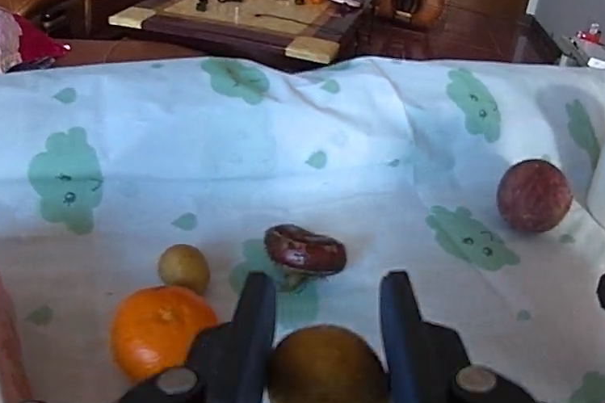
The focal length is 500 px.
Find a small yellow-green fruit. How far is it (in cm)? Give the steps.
Position in the image: (185, 267)
Edge pixels: (158, 258), (210, 275)
Span in pixels = sqrt((210 - 158)^2 + (275 - 258)^2) = 55 px
True span: about 2.6 cm
Distance from the camera = focal length * true span / span in pixels = 500 * 2.6 / 55 = 23.6 cm
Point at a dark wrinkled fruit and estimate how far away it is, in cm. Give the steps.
Position in the image: (304, 250)
Edge pixels: (263, 239), (345, 266)
Span in pixels = sqrt((345 - 263)^2 + (266 - 239)^2) = 86 px
True span: about 4.3 cm
Distance from the camera = focal length * true span / span in pixels = 500 * 4.3 / 86 = 25.0 cm
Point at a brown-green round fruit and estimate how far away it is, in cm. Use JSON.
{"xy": [328, 384], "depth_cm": 9.6}
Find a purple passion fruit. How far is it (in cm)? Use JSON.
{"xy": [533, 195], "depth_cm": 29.4}
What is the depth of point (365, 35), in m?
2.199
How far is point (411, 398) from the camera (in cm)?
7.8
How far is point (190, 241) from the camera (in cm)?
26.7
